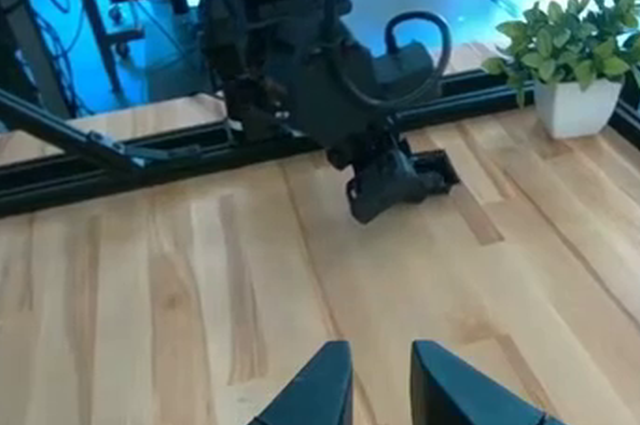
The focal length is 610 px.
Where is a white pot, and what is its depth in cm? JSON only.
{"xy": [573, 109], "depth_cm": 59.9}
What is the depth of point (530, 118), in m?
0.668
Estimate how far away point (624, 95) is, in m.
0.659
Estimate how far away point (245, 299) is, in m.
0.501
